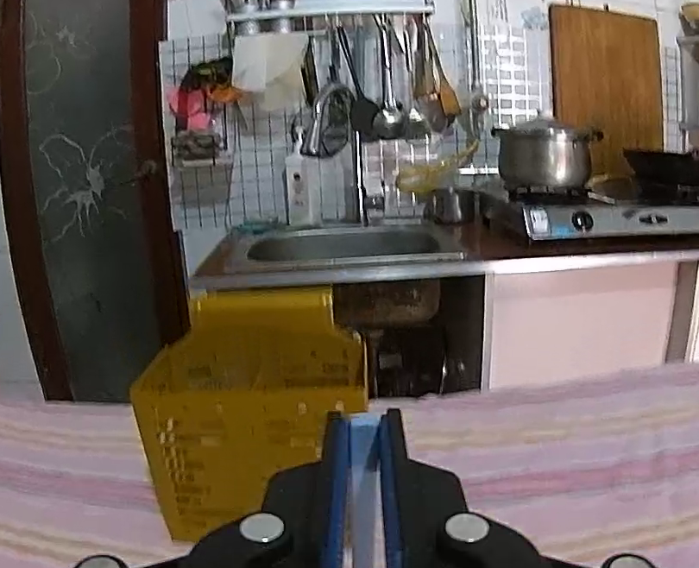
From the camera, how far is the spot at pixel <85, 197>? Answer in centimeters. 160.0
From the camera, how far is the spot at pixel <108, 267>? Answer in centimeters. 166.9
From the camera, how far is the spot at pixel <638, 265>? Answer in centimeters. 116.9
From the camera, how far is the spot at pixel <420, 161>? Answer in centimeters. 155.5
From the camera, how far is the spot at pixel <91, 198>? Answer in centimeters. 160.3
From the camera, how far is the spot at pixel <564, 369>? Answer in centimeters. 122.7
